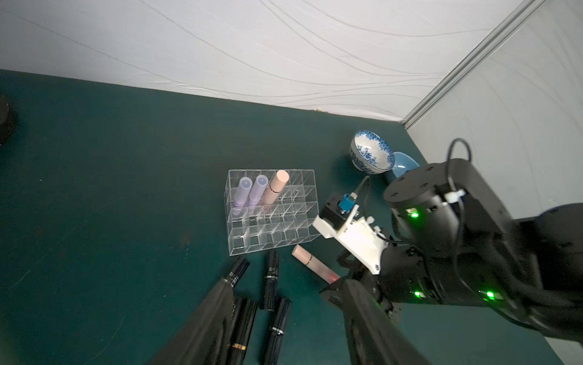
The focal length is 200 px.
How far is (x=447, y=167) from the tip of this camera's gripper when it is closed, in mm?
164

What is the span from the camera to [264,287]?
11.38 inches

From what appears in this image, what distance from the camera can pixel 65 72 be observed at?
0.358 metres

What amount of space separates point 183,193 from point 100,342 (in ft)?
0.582

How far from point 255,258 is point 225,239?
0.053 meters

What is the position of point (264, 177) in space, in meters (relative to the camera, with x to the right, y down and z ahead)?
(-0.033, 0.000, 0.276)

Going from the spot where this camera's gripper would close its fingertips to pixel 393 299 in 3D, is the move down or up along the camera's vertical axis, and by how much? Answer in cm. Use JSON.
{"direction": "down", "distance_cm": 7.3}

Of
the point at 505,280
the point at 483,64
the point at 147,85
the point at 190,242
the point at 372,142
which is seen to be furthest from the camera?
the point at 483,64

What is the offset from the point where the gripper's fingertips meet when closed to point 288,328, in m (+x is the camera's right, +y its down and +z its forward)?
(0.001, 0.147, 0.188)

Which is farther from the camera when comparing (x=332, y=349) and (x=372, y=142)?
(x=372, y=142)

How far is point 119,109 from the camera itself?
352 mm

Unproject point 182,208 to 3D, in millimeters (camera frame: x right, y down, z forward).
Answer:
(-159, 44, 309)

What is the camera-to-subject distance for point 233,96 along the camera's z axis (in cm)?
47.5

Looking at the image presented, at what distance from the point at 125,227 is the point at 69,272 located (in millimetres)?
64

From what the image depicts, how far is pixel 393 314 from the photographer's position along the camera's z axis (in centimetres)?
21.8

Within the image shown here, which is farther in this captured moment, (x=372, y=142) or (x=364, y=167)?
(x=372, y=142)

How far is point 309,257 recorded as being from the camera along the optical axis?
33.4 centimetres

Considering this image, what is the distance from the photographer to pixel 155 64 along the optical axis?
1.270 feet

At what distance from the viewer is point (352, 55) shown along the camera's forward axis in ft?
1.606

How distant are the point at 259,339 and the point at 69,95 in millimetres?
455

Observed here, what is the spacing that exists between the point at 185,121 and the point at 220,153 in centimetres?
9.2

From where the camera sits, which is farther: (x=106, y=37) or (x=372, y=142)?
(x=372, y=142)

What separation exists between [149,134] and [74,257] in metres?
0.193

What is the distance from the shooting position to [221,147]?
0.392 meters

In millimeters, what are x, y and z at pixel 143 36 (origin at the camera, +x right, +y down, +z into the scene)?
(-252, -229, 355)

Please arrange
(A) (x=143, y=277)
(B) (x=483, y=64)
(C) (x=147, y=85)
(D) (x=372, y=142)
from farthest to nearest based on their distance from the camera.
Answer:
(B) (x=483, y=64)
(D) (x=372, y=142)
(C) (x=147, y=85)
(A) (x=143, y=277)

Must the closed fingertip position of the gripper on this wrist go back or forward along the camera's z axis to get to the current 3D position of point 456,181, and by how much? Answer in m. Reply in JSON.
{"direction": "forward", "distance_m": 0.063}
